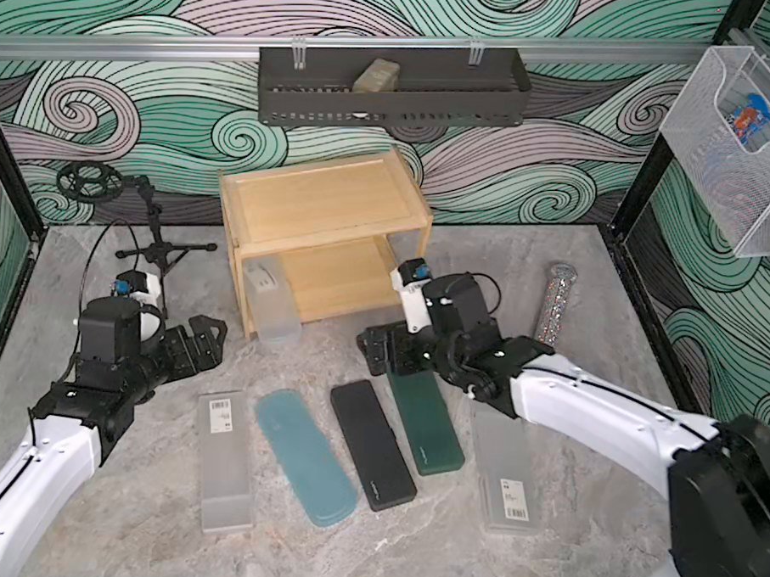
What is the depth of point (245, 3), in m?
0.94
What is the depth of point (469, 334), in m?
0.69
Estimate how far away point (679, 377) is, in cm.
107.7
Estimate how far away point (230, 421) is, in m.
0.94
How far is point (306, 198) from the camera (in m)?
0.99
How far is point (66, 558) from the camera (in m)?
0.83
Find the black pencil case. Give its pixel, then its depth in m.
(387, 478), 0.882 m
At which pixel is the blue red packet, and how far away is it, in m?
(749, 119), 0.851 m
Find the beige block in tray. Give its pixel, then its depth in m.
(379, 75), 0.928 m
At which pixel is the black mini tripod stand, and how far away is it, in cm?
(85, 181), 95.7 cm
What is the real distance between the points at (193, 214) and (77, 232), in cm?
23.1
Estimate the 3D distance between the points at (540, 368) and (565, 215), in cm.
74.8
